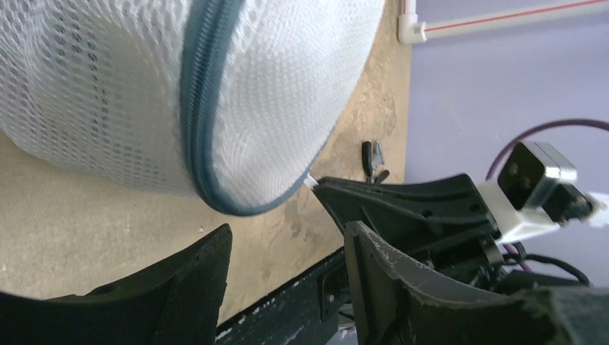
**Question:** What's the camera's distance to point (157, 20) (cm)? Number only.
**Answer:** 8.7

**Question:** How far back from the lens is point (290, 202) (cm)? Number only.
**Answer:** 35.4

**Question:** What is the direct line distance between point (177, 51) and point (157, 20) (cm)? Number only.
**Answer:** 0.9

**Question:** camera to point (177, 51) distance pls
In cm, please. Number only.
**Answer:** 9.1

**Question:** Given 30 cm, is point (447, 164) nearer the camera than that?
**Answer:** Nope

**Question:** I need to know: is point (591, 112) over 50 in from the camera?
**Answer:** Nope

